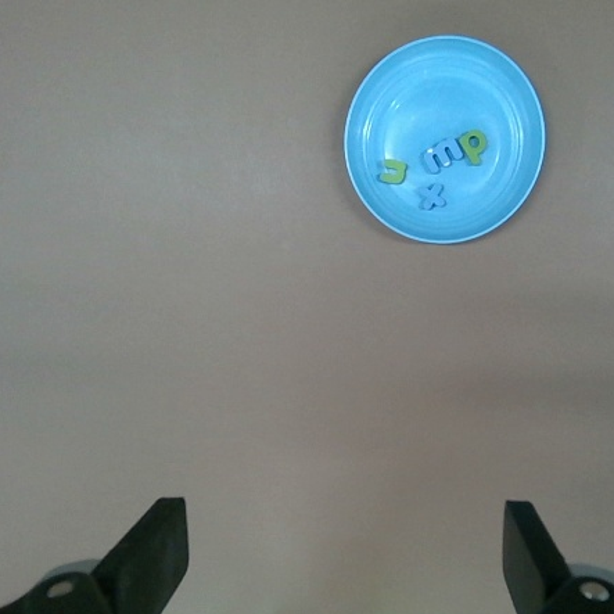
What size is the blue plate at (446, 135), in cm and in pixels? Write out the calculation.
True size: about 19.9 cm
Edges: (444, 36), (444, 243)
Apparent size = 243 - 36 = 207 px
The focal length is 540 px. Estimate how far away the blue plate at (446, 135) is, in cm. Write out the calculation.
Depth = focal length * true size / apparent size = 540 * 19.9 / 207 = 51.9 cm
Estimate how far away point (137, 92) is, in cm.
56.1
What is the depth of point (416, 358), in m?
0.604
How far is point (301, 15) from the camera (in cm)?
54.0
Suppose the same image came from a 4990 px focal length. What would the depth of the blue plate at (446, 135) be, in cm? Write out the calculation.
Depth = focal length * true size / apparent size = 4990 * 19.9 / 207 = 479.7 cm
